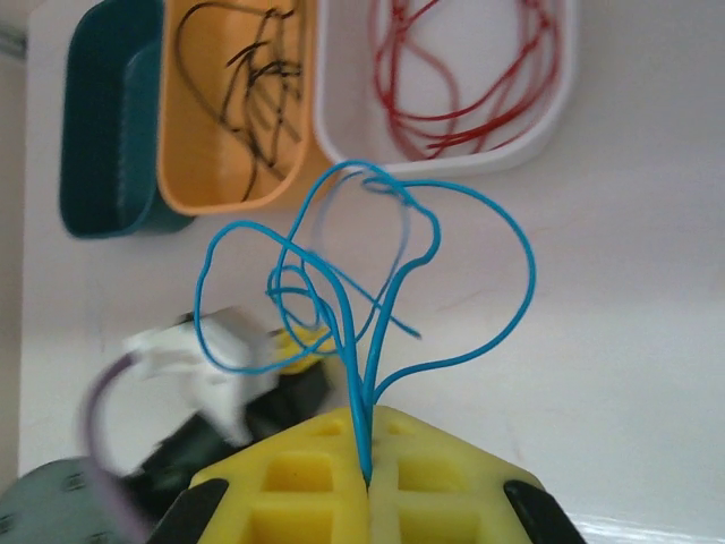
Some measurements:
What is the distance between the camera and the point at (83, 179)? Report lengths in millimetres. Leave out the unit. -> 480
Need to know the nearer one: the point at (60, 328) or the point at (461, 334). -> point at (461, 334)
Ranking the point at (244, 105) and the point at (673, 299) by distance from the camera, which comes out farther? -> point at (244, 105)
i need the depth for the point at (671, 336)
Report lengths in millimetres. Leave out the unit. -> 253
How far does the point at (117, 102) lie from the point of view of this shot? Report lengths in millimetres. Leave out the unit. -> 511
